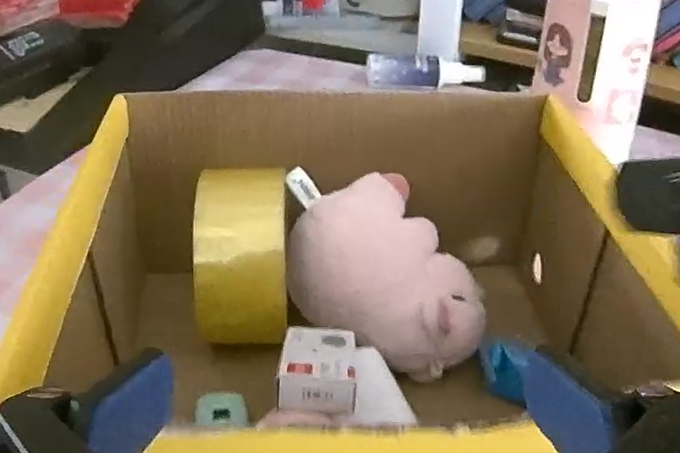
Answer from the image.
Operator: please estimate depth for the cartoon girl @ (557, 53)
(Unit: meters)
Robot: I'd estimate 0.442 meters.
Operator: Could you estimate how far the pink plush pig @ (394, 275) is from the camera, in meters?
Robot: Approximately 0.310 meters.
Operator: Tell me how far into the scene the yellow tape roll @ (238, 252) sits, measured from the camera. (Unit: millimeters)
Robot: It's 298 millimeters away.
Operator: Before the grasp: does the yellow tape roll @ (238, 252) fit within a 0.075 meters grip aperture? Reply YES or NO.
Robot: YES
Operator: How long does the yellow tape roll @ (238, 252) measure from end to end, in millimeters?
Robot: Estimated 84 millimeters.
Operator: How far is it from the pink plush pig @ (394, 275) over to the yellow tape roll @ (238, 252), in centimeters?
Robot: About 7.3 centimeters, straight-line.
